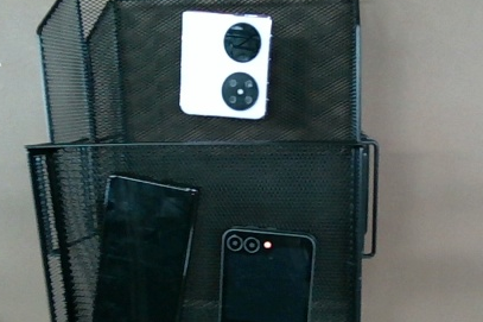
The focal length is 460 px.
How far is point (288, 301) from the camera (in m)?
0.36
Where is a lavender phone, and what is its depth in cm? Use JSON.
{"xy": [226, 64], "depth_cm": 38.0}
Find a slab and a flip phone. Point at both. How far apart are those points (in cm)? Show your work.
Slab: at (145, 270), depth ≈ 37.1 cm
Flip phone: at (266, 279), depth ≈ 35.7 cm
Offset across the image ≈ 9.9 cm
Depth offset = 37.1 - 35.7 = 1.4 cm
Distance = sqrt(offset across the image^2 + depth offset^2) = sqrt(9.9^2 + 1.4^2) = 10.0 cm
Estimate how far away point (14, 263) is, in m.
0.53
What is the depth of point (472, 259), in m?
0.49
